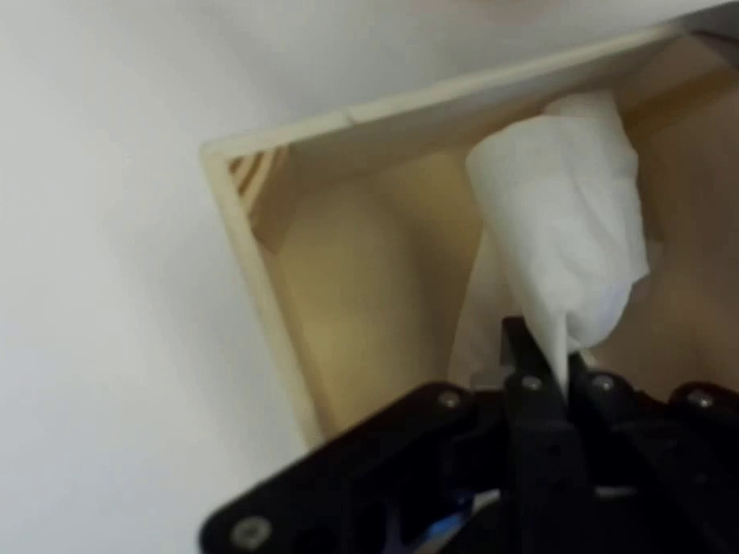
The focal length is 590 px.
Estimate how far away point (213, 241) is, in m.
0.179
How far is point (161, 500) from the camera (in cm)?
17.6
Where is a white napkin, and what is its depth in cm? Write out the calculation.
Position in the image: (560, 217)
Edges: (534, 117), (613, 330)
Size in the image = sqrt((613 - 534)^2 + (330 - 117)^2) = 227 px
Physical size ≈ 5.6 cm
Distance = focal length * physical size / size in the image = 590 * 5.6 / 227 = 14.6 cm
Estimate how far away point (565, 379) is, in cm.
13.3
